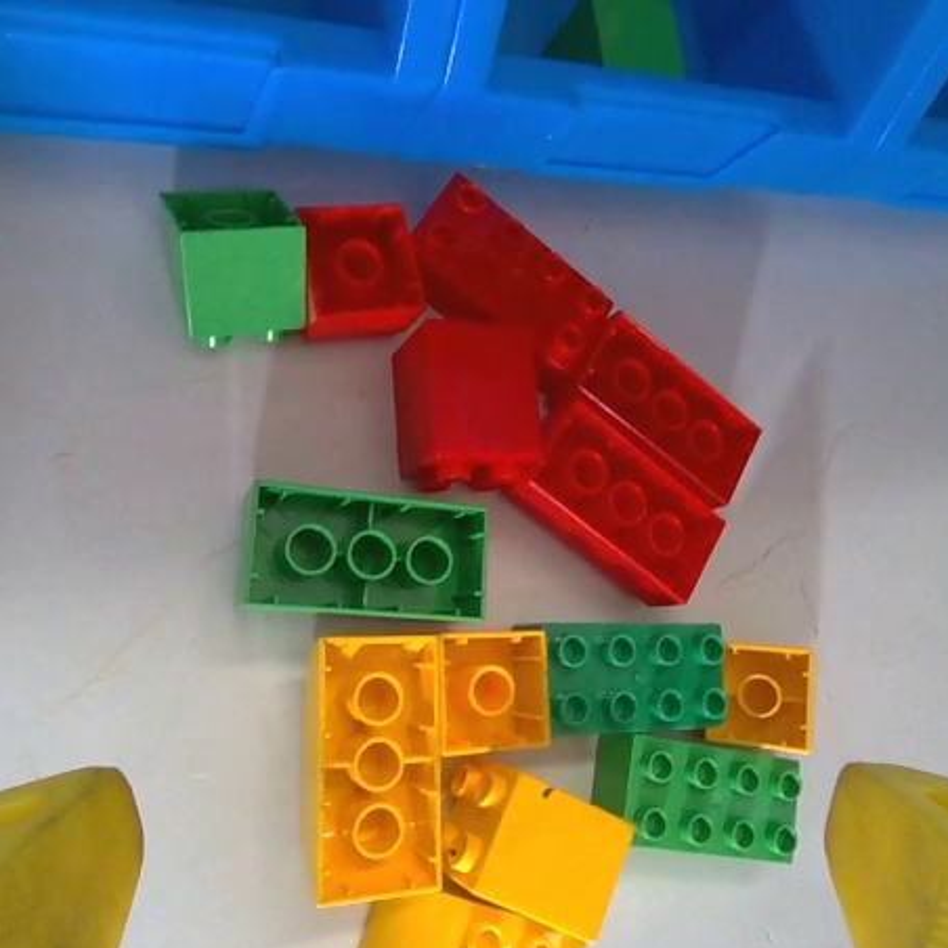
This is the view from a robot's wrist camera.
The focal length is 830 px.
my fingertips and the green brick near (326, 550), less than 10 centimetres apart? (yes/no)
No.

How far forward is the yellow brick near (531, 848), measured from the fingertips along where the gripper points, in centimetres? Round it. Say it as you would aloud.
Eight centimetres.

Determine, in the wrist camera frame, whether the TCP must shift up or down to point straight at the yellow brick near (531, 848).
Down.

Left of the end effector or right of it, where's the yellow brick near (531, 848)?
Right.

